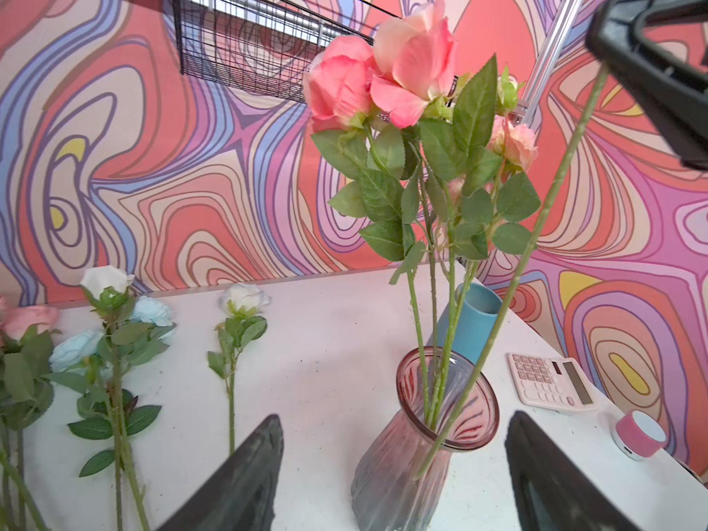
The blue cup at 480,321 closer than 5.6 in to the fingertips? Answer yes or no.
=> no
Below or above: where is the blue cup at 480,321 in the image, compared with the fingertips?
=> above
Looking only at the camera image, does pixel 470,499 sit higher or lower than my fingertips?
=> lower
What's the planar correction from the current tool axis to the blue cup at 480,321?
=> right 4.6 in / down 6.0 in
